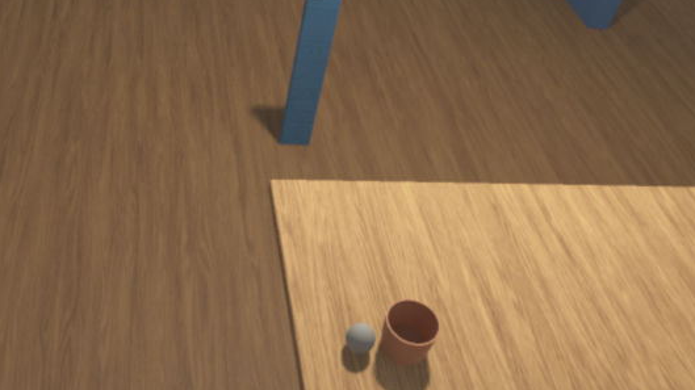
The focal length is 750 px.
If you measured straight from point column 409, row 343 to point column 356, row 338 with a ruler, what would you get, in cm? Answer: 8
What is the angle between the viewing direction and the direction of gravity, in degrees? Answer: 48
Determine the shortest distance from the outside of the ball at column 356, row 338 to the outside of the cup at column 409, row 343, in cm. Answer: 1
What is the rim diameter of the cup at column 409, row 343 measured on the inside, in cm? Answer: 8
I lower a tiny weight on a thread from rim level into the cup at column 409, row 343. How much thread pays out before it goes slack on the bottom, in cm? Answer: 5
